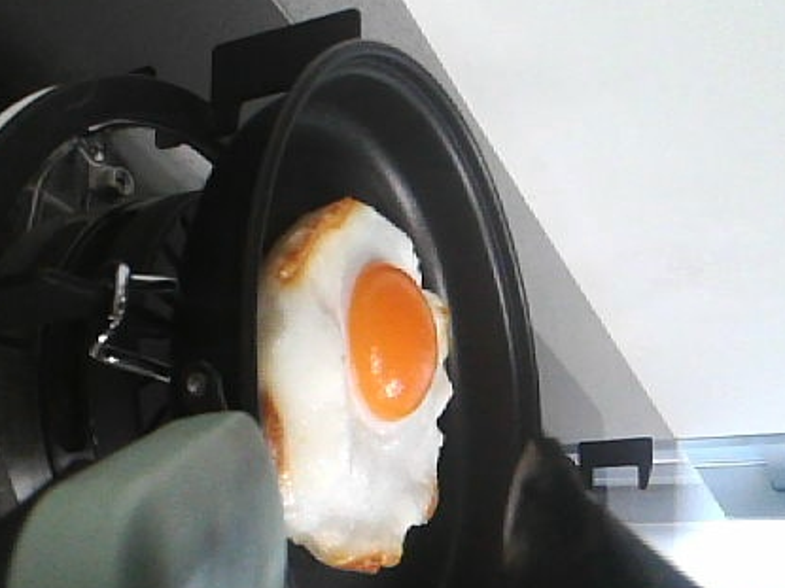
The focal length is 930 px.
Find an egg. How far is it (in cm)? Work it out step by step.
Position in the image: (350, 329)
Edge pixels: (354, 199), (354, 570)
Apparent size = 570 − 199 = 371 px
Real size ≈ 9.2 cm
Distance from the camera = focal length × real size ÷ apparent size = 930 × 9.2 ÷ 371 = 23.1 cm
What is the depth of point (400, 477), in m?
0.246
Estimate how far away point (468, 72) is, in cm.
54.7
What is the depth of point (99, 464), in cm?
9.5
